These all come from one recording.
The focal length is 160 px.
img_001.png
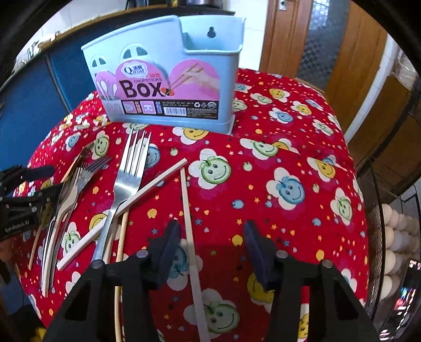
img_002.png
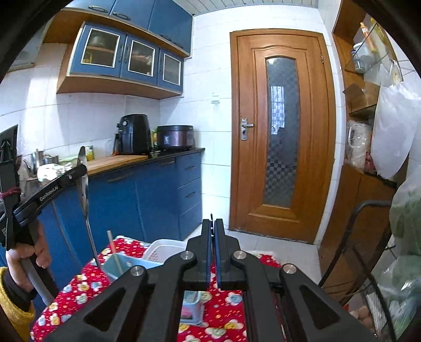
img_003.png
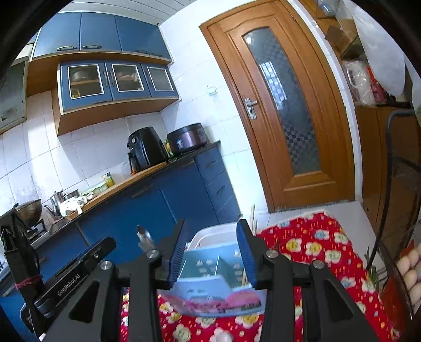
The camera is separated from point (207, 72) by 1190mm.
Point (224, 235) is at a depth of 387mm.
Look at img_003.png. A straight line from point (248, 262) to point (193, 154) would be 1046mm long.
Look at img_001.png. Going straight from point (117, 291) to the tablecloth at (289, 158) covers 199mm.
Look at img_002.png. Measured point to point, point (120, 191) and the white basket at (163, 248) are 479mm apart.
